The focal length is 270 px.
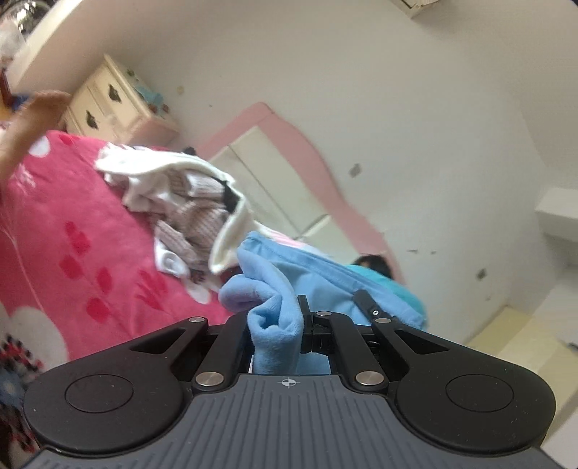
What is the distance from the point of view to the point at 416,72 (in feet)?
4.47

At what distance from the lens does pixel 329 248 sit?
1.49 meters

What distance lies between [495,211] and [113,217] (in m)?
2.12

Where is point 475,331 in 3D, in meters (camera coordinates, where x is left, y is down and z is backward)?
(-1.473, 0.754, -1.670)

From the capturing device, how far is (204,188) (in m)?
0.68

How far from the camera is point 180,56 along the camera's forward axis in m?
1.33

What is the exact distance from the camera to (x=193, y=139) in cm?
144.4

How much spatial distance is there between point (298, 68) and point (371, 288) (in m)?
1.55

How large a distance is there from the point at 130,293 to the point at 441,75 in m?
2.01

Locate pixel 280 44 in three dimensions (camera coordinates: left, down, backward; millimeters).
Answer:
(59, -1176, -1336)

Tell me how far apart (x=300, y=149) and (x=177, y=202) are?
36.56 inches

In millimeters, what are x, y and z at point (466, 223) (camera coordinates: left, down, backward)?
(-1184, -93, -1529)

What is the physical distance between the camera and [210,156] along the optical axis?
1.41 meters

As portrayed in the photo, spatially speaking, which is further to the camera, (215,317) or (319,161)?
(319,161)

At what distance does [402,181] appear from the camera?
4.879 ft

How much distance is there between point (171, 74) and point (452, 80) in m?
1.87

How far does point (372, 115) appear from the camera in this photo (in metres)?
1.42

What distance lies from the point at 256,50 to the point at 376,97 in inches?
30.76

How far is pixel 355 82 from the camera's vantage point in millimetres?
1385

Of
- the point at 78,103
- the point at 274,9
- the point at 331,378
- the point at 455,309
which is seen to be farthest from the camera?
the point at 455,309

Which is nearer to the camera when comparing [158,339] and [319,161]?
[158,339]

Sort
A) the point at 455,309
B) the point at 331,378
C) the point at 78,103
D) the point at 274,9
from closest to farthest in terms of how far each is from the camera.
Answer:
the point at 331,378
the point at 78,103
the point at 274,9
the point at 455,309

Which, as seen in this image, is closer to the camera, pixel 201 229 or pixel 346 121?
pixel 201 229
